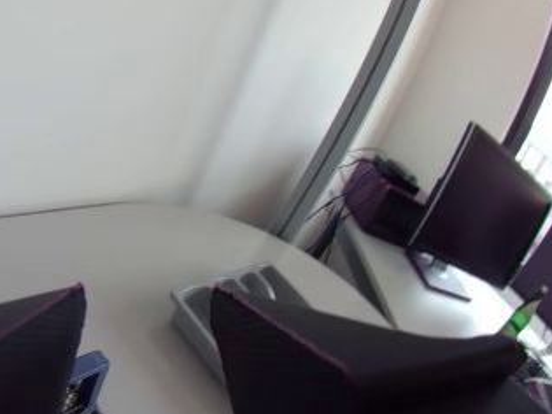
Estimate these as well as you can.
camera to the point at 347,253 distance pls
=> ~145.5 cm
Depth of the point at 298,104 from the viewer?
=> ~122.5 cm
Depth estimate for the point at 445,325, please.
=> ~120.2 cm
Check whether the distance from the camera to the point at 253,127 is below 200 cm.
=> Yes
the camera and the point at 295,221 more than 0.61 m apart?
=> Yes
